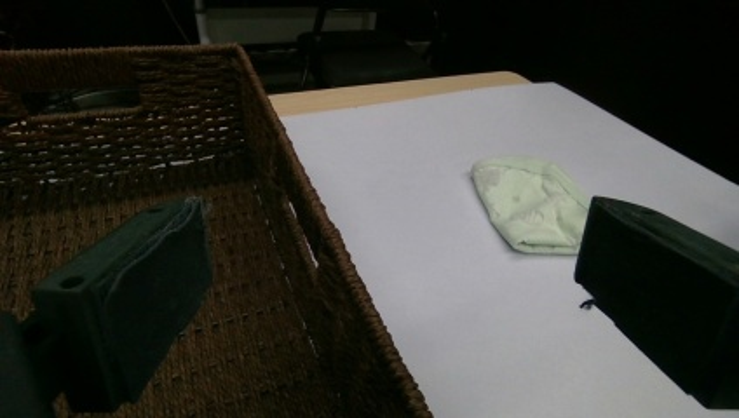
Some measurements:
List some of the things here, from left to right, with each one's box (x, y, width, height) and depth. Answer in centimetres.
1. brown wicker basket: [0, 45, 431, 373]; 32.1 cm
2. black chair: [298, 0, 143, 89]; 194.2 cm
3. light green cloth: [472, 157, 117, 97]; 38.1 cm

